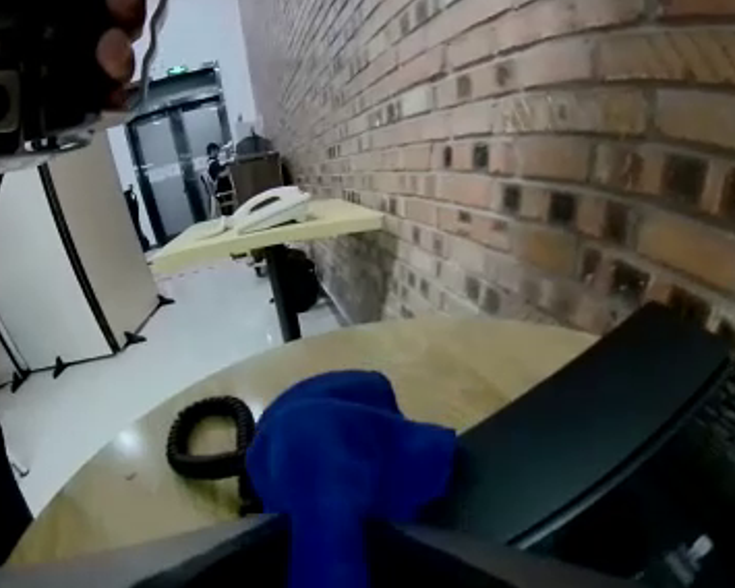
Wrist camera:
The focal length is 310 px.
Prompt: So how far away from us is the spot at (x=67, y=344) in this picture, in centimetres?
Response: About 164.2 centimetres

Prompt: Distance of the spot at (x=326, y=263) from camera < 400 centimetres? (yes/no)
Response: Yes

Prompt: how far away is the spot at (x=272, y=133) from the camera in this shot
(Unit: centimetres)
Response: About 304.9 centimetres

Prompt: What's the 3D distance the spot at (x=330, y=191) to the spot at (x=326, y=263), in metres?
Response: About 0.535 metres

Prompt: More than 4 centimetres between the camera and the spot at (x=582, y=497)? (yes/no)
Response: Yes

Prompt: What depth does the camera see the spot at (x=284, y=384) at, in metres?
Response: About 0.247 metres

